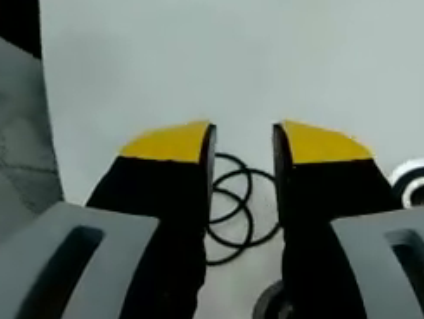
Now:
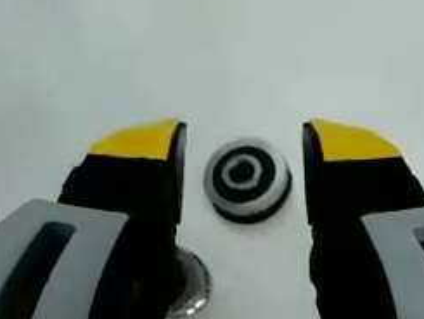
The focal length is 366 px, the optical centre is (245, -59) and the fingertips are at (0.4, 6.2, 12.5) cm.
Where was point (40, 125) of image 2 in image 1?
[113, 78]
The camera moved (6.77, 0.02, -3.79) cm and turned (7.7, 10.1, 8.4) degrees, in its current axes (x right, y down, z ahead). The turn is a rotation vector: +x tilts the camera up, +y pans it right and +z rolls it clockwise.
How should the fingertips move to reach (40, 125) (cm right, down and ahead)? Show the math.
In image 1: (113, 78)
Lens distortion: too large to triangulate
Estimated depth ≈ 22.3 cm
Right of the camera ≈ -15.7 cm
Down from the camera ≈ 14.1 cm
Offset = (right, down, depth) - fingertips = (-15.7, 14.1, 22.3) - (0.4, 6.2, 12.5) = (-16.1, 7.9, 9.8) cm
Is that point where the fingertips would close? no
